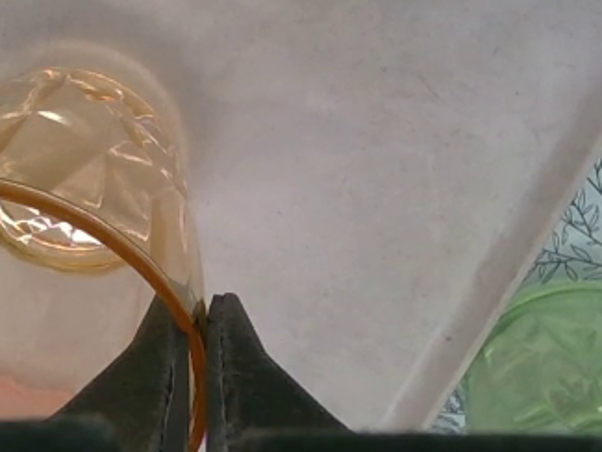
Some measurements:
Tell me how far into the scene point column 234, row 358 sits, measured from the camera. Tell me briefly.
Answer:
10.3 cm or so.
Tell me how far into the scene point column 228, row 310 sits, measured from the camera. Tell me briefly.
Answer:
Around 12.9 cm.
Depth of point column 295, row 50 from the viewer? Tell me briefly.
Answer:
19.7 cm, roughly.
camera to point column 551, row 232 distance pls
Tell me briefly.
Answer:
22.8 cm from the camera.
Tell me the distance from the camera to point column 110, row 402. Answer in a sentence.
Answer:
The camera is 8.6 cm from point column 110, row 402.
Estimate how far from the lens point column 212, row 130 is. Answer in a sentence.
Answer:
I'd say 20.5 cm.
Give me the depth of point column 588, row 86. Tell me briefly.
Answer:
Roughly 20.6 cm from the viewpoint.
